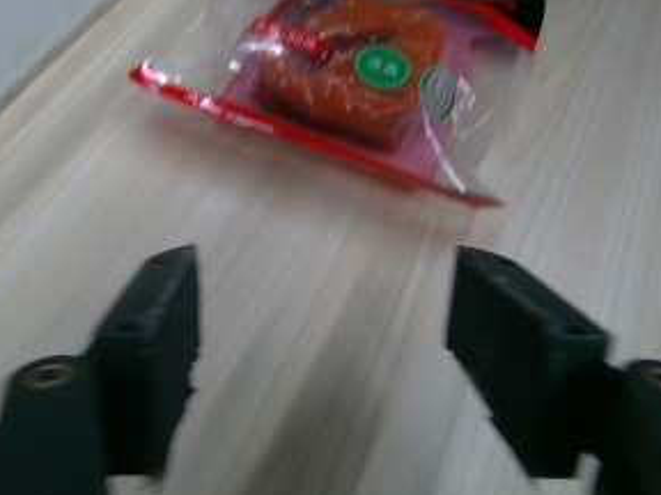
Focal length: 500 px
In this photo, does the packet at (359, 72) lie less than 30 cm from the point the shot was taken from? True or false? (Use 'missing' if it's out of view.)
true

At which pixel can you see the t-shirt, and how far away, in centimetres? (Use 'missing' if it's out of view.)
missing

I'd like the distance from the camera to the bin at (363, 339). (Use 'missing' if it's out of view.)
missing

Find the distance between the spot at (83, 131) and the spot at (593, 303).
The segment joining the spot at (83, 131) and the spot at (593, 303) has a length of 16.3 cm.

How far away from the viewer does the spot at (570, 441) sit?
Relative to the camera, the spot at (570, 441) sits at a depth of 7.6 cm.

